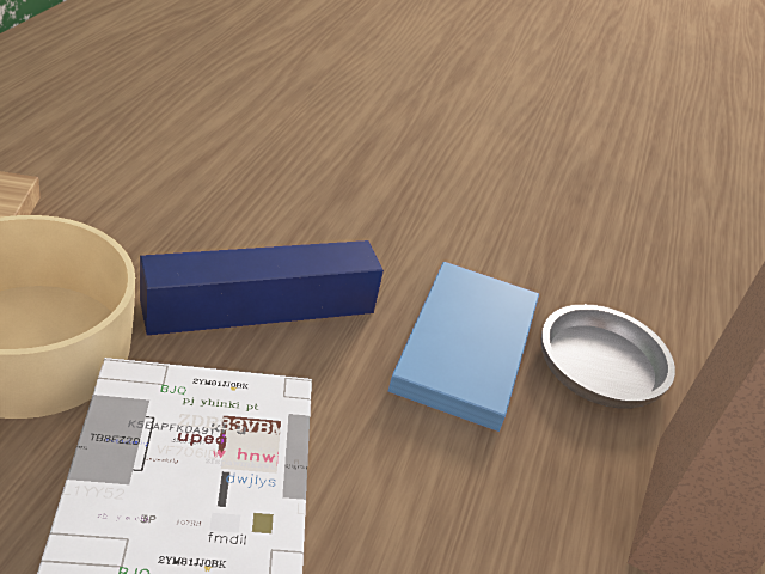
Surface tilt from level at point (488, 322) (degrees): 0
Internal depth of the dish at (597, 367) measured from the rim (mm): 12
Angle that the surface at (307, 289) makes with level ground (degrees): 90
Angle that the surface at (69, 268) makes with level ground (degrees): 86
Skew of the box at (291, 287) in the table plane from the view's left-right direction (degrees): 19
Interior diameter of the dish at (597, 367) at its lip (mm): 81
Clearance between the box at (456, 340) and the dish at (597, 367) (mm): 9
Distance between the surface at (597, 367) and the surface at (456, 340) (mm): 101
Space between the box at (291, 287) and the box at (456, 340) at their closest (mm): 30
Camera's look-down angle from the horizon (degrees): 39
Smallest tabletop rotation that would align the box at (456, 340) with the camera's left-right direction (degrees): 72
